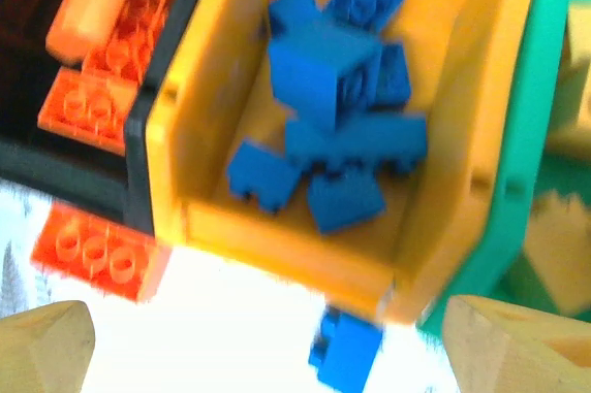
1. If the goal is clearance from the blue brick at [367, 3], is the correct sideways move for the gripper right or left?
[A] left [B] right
A
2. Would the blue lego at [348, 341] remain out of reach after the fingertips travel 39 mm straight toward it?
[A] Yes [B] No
A
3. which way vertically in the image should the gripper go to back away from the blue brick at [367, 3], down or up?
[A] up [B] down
B
